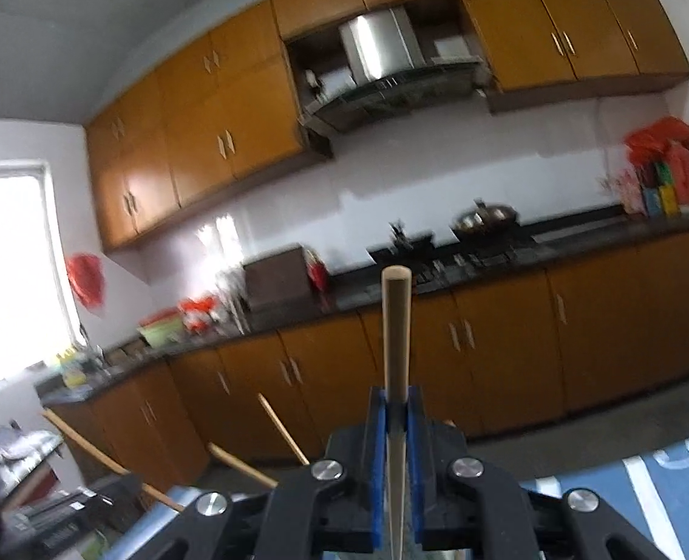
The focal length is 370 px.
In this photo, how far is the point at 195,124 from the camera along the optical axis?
71.45 inches

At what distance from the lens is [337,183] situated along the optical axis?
2035mm

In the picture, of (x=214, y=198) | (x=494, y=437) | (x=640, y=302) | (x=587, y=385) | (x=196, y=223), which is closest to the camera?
(x=640, y=302)

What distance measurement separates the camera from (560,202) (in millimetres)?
1700

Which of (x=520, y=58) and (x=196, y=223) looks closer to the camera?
(x=520, y=58)

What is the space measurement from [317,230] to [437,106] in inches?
37.65

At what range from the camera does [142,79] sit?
1885 mm

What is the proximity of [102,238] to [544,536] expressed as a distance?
274.5 centimetres

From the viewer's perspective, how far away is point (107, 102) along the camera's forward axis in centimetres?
205.1

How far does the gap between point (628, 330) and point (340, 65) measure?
2.003 meters

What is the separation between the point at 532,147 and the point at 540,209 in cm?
33.9

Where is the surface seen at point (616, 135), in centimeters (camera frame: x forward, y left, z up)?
(153.2, -144.6, 83.9)

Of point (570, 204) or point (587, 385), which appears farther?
point (570, 204)

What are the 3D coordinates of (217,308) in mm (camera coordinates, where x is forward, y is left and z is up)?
(2278, 811, -168)

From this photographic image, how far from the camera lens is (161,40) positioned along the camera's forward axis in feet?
6.095

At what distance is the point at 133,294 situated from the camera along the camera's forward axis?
2393mm

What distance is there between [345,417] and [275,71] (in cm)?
170.0

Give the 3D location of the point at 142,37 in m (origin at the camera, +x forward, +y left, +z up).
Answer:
(1.810, 1.393, 1.597)

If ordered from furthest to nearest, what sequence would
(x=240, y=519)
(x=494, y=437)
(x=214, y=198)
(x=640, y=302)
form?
(x=214, y=198) > (x=494, y=437) > (x=640, y=302) > (x=240, y=519)

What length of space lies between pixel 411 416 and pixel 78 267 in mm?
2490

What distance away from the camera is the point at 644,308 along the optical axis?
1.159 meters

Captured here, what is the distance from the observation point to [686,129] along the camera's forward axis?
1195 mm

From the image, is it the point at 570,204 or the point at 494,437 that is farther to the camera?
the point at 570,204
